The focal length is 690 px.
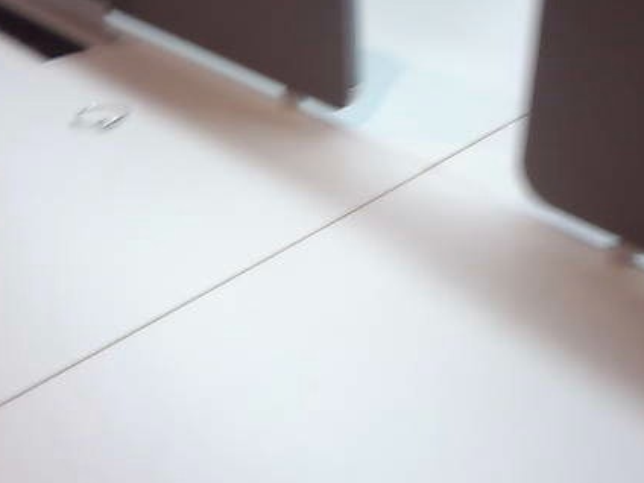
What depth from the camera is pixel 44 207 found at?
639mm

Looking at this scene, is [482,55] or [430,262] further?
[482,55]

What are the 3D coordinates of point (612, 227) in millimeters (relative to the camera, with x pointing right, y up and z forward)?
(226, 11, 528)

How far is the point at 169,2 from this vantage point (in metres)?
0.822

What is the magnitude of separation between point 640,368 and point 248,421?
261 mm

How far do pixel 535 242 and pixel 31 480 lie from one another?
408mm

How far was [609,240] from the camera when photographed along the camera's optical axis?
57.0 centimetres

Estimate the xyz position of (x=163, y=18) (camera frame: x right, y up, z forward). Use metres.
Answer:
(-0.191, 0.268, 0.849)

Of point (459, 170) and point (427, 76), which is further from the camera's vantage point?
point (427, 76)

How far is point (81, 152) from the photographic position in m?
0.722

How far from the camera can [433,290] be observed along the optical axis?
0.525 m

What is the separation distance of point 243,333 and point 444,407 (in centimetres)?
15.2

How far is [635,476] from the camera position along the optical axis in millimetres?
388

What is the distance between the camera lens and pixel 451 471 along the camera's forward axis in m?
0.395

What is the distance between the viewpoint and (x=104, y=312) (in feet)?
1.701

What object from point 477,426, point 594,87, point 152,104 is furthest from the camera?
point 152,104

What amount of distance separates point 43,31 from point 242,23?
1.352ft

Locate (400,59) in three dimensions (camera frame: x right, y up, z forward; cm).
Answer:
(10.2, 23.7, 90.3)

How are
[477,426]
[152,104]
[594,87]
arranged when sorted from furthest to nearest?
[152,104] > [594,87] > [477,426]

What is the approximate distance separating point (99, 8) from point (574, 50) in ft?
2.243

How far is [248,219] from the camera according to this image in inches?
24.13

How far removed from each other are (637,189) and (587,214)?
0.166ft

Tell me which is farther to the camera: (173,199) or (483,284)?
(173,199)
